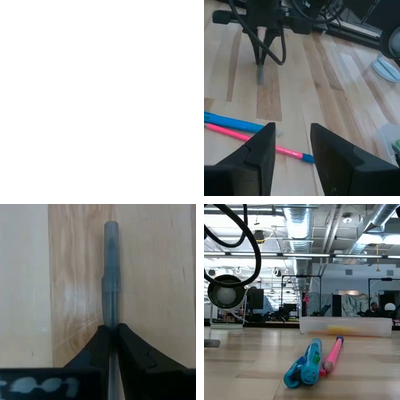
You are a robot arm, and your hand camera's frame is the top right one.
Between point (272,129) and point (216,64), the lens is nearest to point (272,129).
In this image, the depth of the pen seen at (261,75) is roughly 0.358 m.
The distance from the camera to point (281,89) is 0.357 m.
The camera is separated from point (270,25) by 0.294 m.
Relative to point (344,153), point (212,61) is further back by 0.256 m.
The 3D distance between point (344,153) and the pen seen at (261,75) comes to 0.313 m.
Measured point to point, point (369,133) and point (281,89) are 0.202 m apart.
The vector from point (216,64) to point (272,129) has a length of 0.289 m.
